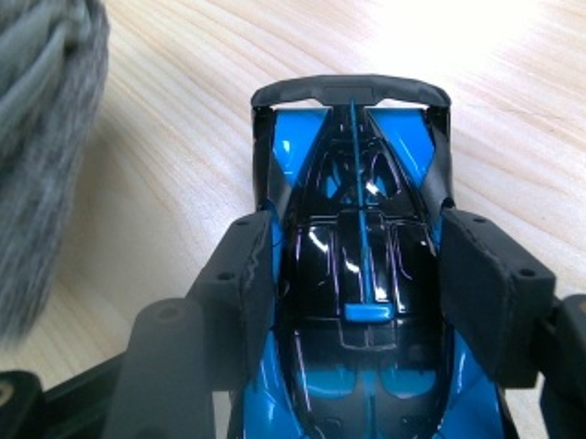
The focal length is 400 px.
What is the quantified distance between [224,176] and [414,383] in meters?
0.110

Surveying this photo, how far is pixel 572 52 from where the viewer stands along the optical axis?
19.1cm

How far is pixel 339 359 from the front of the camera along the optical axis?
84mm

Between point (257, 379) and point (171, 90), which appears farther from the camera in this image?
point (171, 90)

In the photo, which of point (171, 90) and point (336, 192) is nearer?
point (336, 192)

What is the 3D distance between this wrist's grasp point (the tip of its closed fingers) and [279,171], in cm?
2.9

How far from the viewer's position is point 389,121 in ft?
0.391

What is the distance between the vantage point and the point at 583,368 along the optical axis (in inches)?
2.03

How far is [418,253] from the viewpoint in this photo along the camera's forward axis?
0.303ft

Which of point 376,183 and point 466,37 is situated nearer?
point 376,183

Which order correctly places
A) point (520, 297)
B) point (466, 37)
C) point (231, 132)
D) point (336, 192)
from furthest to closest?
point (466, 37) → point (231, 132) → point (336, 192) → point (520, 297)

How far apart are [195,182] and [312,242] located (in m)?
0.083

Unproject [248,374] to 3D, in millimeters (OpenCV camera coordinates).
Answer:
(-8, 28, 73)

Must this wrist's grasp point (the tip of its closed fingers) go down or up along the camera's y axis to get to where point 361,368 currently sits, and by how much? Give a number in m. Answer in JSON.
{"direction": "down", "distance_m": 0.025}

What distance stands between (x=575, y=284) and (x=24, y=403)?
0.148 m

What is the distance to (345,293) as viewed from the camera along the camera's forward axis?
0.287 ft

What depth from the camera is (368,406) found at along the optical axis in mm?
80

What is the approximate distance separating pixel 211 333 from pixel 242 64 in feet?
0.538

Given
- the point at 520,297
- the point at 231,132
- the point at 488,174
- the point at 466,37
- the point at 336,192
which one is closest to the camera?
the point at 520,297

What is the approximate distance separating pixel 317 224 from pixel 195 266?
0.204ft

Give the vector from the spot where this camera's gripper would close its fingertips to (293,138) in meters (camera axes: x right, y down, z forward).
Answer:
(-0.017, -0.031, 0.008)

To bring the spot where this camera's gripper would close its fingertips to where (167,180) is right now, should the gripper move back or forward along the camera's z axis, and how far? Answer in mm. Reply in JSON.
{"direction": "forward", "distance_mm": 52}

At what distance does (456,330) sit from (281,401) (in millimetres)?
40

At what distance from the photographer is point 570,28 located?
20.2cm

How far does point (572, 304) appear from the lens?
0.061 meters

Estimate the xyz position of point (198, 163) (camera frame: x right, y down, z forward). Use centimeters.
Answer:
(-3.9, -2.3, 16.7)

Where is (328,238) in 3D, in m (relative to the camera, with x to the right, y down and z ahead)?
(0.009, 0.005, 0.093)
